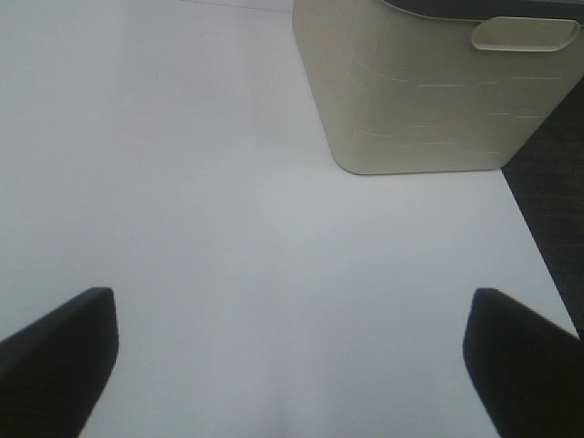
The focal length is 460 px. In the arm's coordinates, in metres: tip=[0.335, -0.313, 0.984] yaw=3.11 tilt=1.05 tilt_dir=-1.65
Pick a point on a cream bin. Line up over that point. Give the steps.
Cream bin: pixel (420, 91)
Where the gripper would land: below the picture
Gap right in the picture ≈ 0.131 m
Gap up in the picture ≈ 0.281 m
Picture right, in the arm's axes = (cos(yaw), sin(yaw)) = (cos(3.11), sin(3.11)) = (-1.000, 0.032)
Picture up, in the arm's axes = (-sin(yaw), cos(yaw)) = (-0.032, -1.000)
Move = gap right × picture right + gap up × picture up = 0.131 × (-1.000, 0.032) + 0.281 × (-0.032, -1.000) = (-0.140, -0.277) m
Target = tip + move = (0.335, -0.313) + (-0.140, -0.277) = (0.195, -0.590) m
Distance to move = √((-0.140)² + (-0.277)²) = 0.310 m
Lined up to begin with (within 0.02 m)? 0.310 ≥ 0.02, so no
